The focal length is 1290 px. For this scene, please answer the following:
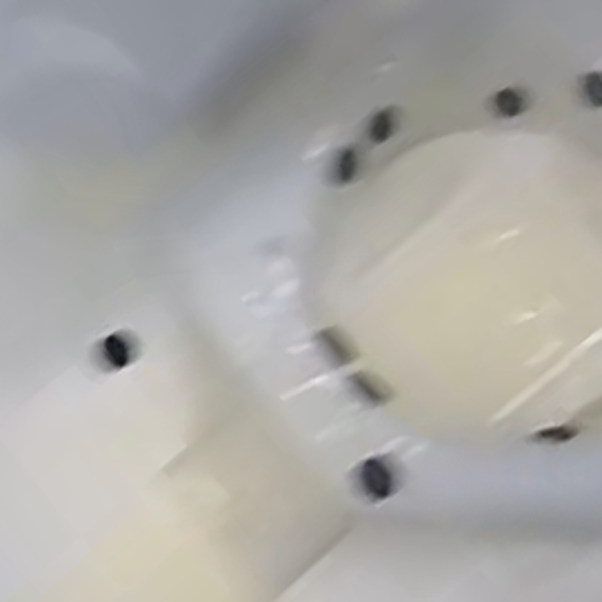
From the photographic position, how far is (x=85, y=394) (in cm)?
35.0

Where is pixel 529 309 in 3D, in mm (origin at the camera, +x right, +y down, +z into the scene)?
(63, 2, 356)

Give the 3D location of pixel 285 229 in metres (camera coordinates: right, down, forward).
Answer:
(-0.004, -0.018, 0.320)

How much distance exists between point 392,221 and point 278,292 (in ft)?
0.209

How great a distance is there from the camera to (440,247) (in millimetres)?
365

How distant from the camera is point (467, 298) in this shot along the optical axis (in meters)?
0.360

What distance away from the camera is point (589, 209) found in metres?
0.356

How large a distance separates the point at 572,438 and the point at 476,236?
7.5 cm

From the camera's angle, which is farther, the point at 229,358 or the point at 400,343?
the point at 400,343

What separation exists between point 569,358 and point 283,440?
0.085m

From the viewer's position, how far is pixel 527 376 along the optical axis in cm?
35.1

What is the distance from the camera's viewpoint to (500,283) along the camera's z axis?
1.179 ft

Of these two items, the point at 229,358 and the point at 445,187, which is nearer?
the point at 229,358

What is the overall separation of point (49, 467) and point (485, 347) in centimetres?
12.3

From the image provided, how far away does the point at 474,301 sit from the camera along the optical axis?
0.360 meters

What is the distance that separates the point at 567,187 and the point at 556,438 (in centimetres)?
8.1

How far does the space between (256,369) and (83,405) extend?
60 mm

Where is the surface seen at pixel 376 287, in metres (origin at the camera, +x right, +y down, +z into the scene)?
(0.021, -0.004, 0.364)

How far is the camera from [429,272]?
1.193 feet

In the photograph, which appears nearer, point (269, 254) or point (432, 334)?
point (269, 254)

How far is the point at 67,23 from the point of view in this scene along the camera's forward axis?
0.205 m
